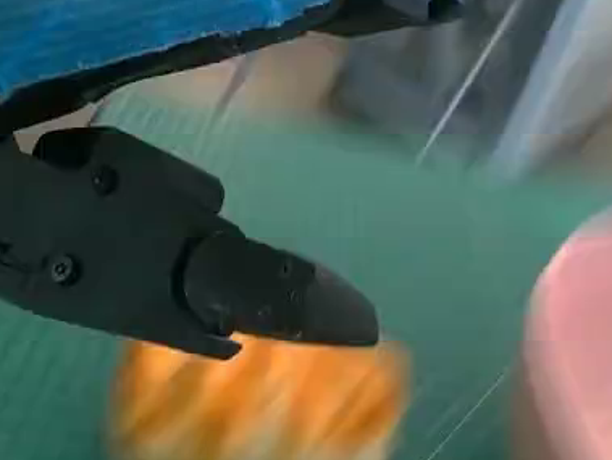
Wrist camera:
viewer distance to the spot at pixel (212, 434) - 22.8 centimetres
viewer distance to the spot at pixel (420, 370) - 29.8 centimetres
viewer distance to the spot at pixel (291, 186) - 37.7 centimetres
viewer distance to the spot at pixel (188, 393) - 22.8 centimetres
